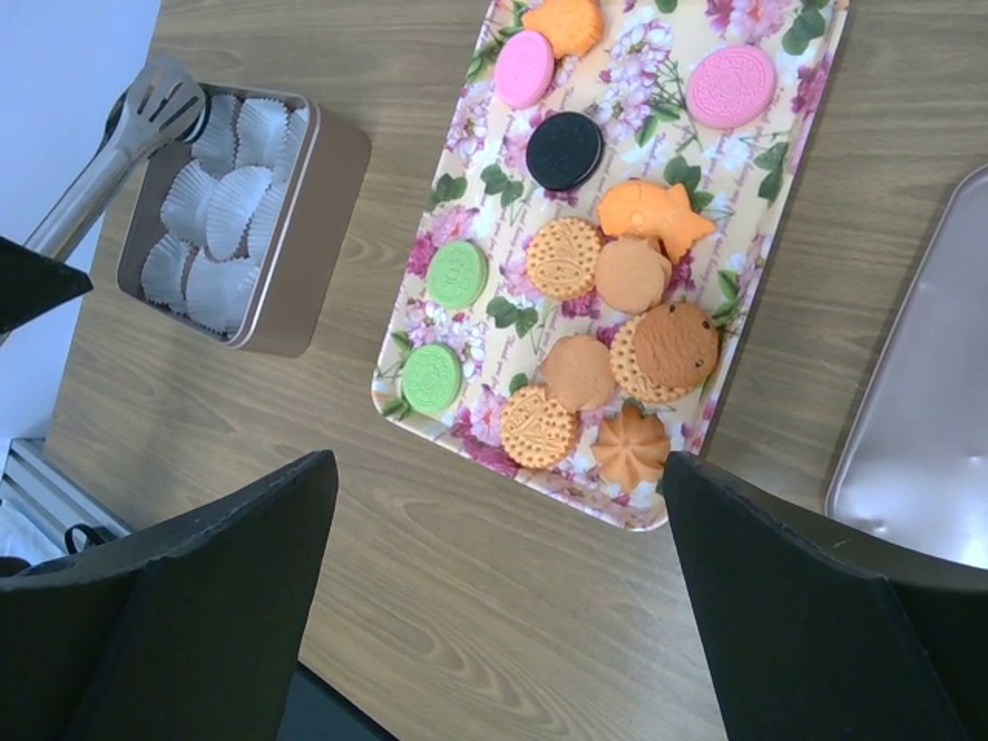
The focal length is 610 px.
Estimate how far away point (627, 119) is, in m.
0.344
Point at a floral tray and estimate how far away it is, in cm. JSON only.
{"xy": [735, 173], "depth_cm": 31.3}
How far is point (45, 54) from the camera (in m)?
0.594
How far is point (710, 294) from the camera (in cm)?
31.3
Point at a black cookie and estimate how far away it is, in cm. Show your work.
Position in the image: (564, 153)
Opposite edges: (535, 180), (593, 122)
Size in the image = √((593 - 535)² + (180 - 122)²) = 82 px
Real size ≈ 4.6 cm
Depth = focal length · real size / size in the image = 610 · 4.6 / 82 = 34.2 cm
